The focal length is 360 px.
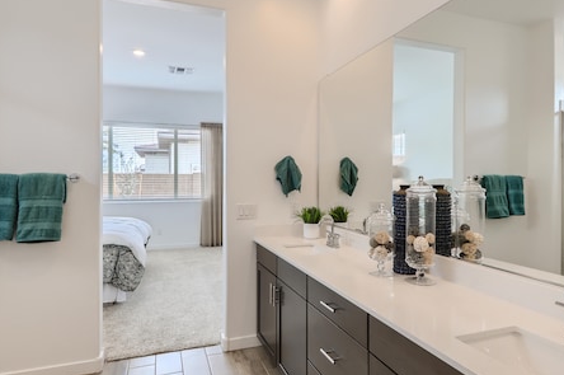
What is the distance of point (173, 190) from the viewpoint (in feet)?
23.0

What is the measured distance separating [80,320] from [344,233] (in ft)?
6.23

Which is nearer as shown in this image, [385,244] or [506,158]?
[506,158]

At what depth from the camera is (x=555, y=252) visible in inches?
50.0

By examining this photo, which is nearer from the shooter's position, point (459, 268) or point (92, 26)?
point (459, 268)

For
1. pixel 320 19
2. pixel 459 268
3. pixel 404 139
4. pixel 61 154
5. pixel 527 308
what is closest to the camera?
pixel 527 308

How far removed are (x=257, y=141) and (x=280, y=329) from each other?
54.5 inches

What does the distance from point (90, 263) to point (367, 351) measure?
6.55 ft

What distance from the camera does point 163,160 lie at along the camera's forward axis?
6.94 metres

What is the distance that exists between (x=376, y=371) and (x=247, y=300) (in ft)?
5.57

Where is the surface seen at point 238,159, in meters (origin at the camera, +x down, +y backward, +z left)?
(-0.22, -2.80, 0.33)

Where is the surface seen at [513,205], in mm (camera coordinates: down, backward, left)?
(72, -1435, -947)

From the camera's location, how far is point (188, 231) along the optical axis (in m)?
6.96

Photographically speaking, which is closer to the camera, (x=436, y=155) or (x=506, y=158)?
(x=506, y=158)

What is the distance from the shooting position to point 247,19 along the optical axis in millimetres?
2804

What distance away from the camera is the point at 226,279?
2799 millimetres

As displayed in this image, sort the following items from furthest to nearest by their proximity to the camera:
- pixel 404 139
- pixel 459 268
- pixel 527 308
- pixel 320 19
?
pixel 320 19
pixel 404 139
pixel 459 268
pixel 527 308

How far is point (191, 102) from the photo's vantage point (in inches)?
273

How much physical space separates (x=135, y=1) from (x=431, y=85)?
2177mm

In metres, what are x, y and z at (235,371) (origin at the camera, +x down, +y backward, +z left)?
(1.25, -2.49, 0.31)

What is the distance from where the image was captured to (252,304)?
2866mm

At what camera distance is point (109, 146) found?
21.5 feet

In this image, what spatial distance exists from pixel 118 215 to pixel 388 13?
19.4ft
